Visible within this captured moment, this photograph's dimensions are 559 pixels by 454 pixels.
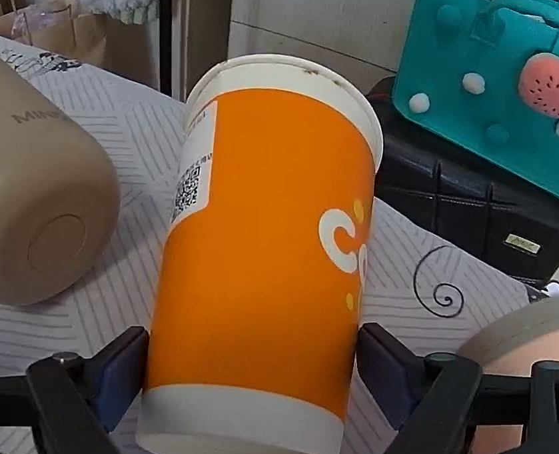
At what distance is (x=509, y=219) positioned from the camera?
22.21 inches

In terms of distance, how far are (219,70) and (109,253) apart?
9.1 cm

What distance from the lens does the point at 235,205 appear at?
14.5 cm

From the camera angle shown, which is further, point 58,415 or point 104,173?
point 104,173

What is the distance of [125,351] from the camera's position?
0.115 m

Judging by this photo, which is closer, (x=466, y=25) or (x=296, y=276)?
(x=296, y=276)

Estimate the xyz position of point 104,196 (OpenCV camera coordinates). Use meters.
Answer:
(-0.062, -0.011, 0.170)

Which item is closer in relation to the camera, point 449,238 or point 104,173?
point 104,173

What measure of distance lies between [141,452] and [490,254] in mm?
566

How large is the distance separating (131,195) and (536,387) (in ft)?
0.647

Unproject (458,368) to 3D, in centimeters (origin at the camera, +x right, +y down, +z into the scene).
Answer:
(3.5, 2.7, 9.0)

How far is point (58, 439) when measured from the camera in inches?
2.49

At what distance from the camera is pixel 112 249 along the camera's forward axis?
0.681ft

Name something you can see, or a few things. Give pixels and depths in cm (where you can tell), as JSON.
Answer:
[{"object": "peach cup", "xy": [552, 353]}, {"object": "teal felt bag", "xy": [539, 118], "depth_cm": 49.5}, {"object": "orange paper cup", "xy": [266, 265], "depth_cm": 13.2}, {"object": "black case", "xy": [466, 211], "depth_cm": 58.6}]

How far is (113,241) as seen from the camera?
211mm

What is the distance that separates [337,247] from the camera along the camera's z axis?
0.147 meters

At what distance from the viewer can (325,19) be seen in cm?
73.3

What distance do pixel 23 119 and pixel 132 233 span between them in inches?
3.05
